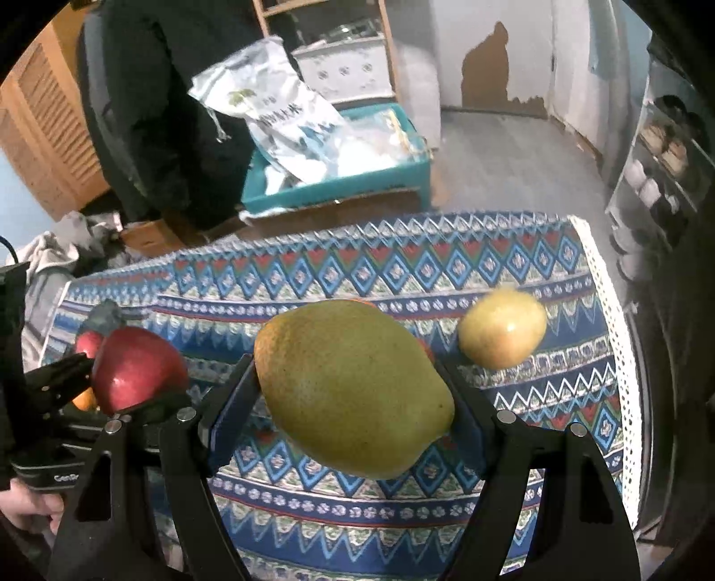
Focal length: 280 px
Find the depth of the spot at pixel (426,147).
438 millimetres
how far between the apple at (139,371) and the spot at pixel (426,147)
514 millimetres
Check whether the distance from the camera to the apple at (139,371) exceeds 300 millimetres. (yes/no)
no
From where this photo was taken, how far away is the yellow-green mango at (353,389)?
76 millimetres
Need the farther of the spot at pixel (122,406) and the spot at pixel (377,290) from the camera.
the spot at pixel (377,290)
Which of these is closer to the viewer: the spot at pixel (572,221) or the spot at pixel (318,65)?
the spot at pixel (572,221)
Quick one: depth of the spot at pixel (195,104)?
454 millimetres
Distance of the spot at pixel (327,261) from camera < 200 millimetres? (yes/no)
no
